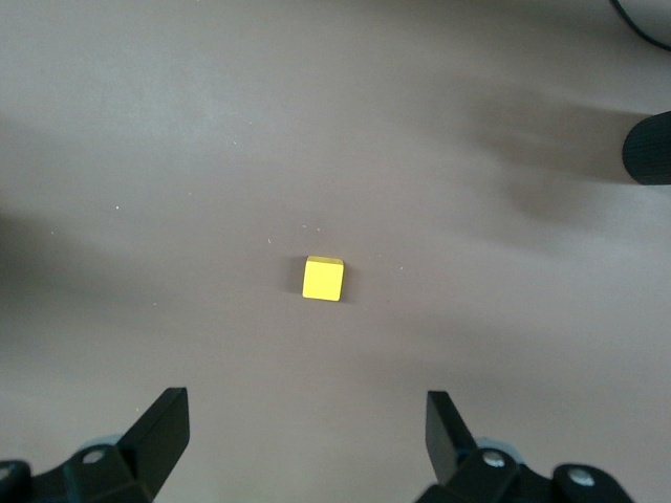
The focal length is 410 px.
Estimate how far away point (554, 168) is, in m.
0.562
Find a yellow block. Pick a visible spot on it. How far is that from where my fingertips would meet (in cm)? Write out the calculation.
Where the fingertips would meet: pixel (311, 400), depth ≈ 16.4 cm
Yellow block: pixel (322, 282), depth ≈ 53.2 cm
Forward = object depth - fingertip depth = 53.2 - 16.4 = 36.8 cm
Right of the fingertips ≈ -1.0 cm
Down from the fingertips ≈ -2.1 cm
Straight-line distance = √(forward² + right² + down²) = √(36.8² + (-1.0)² + (-2.1)²) = 36.9 cm
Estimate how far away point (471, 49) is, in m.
0.540
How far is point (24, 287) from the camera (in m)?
0.588
